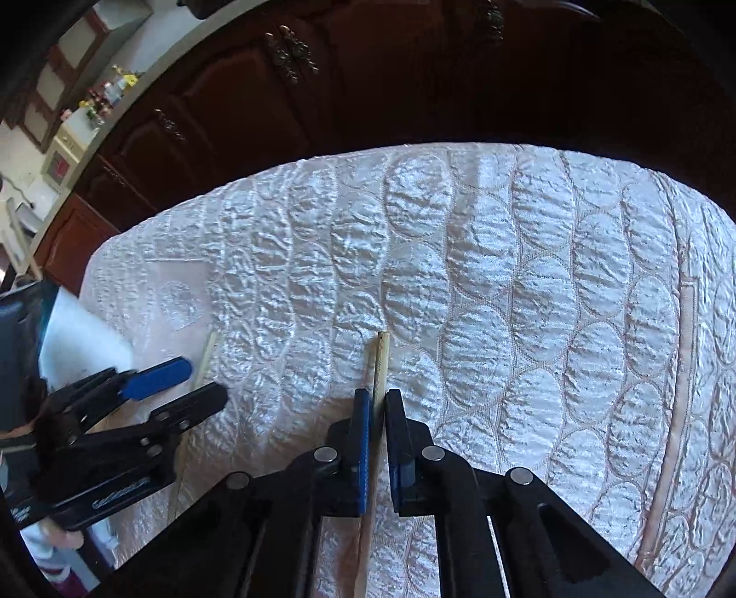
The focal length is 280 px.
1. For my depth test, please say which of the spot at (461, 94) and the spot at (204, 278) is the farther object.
the spot at (461, 94)
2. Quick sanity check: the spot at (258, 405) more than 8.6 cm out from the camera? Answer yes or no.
yes
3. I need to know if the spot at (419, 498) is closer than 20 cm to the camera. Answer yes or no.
yes
